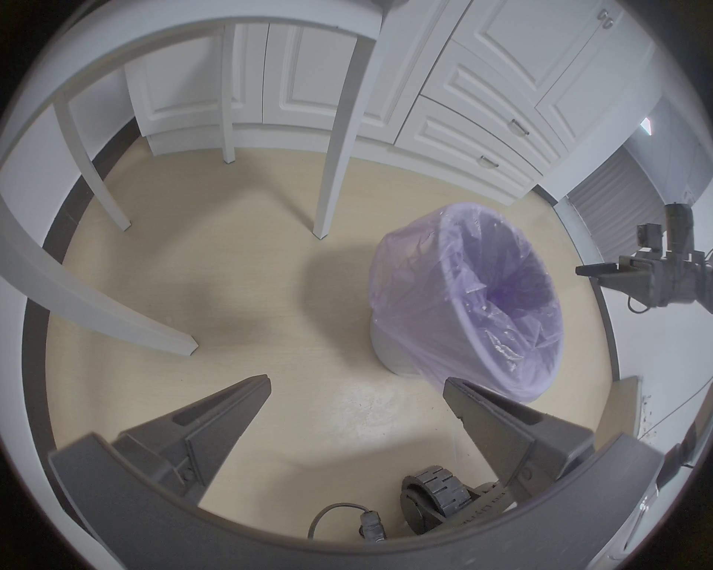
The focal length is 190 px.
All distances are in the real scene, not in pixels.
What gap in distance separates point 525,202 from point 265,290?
1699 mm

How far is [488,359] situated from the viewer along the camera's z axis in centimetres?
12.3

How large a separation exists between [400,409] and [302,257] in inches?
13.65

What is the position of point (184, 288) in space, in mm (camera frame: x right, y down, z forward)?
(-318, 4, 282)

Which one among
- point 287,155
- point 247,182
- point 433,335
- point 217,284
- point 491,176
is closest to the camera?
point 433,335

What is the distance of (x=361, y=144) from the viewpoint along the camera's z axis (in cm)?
53.5

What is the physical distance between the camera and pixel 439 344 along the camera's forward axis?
5.74 inches

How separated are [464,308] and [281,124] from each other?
0.62 metres

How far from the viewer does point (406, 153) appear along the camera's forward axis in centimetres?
57.3

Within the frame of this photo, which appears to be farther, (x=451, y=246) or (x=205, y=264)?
(x=205, y=264)

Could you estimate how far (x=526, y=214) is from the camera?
0.94 metres

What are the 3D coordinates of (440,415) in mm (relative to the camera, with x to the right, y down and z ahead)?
(171, 262, 324)

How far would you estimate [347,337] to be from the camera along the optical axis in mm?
339

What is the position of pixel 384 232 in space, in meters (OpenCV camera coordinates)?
(0.070, -0.135, 0.470)

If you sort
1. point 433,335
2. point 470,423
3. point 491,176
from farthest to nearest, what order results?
point 491,176 → point 433,335 → point 470,423

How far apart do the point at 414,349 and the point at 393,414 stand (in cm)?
22.2

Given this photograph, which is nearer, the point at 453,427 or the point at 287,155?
the point at 453,427

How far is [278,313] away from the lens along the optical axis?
32.1 centimetres

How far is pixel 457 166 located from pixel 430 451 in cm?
87.9

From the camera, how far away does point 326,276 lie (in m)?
0.38

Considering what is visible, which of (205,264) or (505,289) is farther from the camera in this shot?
(205,264)

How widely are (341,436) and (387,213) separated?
51.8 centimetres

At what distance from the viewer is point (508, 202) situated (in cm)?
81.0
